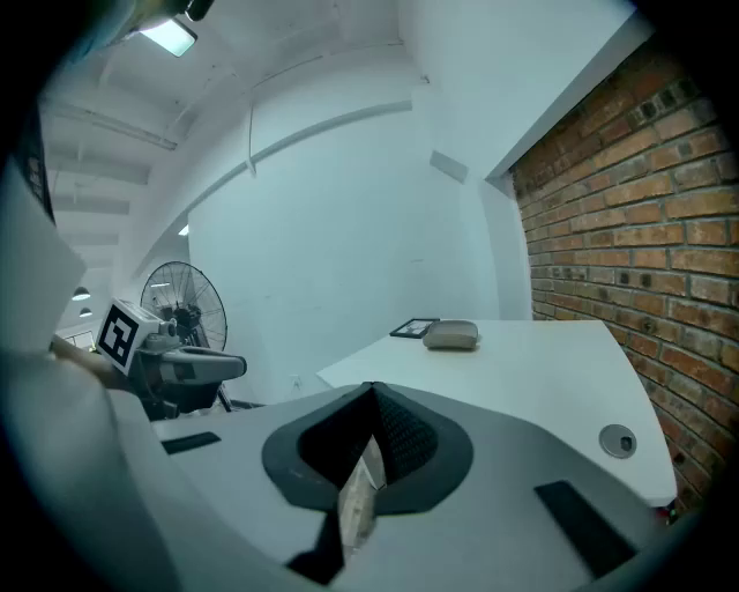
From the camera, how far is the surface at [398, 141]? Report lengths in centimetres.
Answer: The surface at [398, 141] appears at a camera distance of 88.3 centimetres.
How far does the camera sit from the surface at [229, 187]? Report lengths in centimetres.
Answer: In this image, the depth of the surface at [229, 187] is roughly 110.3 centimetres.
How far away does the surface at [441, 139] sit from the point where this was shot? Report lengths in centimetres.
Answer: In this image, the depth of the surface at [441, 139] is roughly 72.2 centimetres.
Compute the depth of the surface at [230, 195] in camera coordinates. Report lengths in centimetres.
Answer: The camera sees the surface at [230, 195] at a depth of 110.8 centimetres.
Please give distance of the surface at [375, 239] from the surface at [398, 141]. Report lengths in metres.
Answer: From the surface at [375, 239] to the surface at [398, 141] it is 0.670 metres.
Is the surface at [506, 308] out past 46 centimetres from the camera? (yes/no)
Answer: Yes.
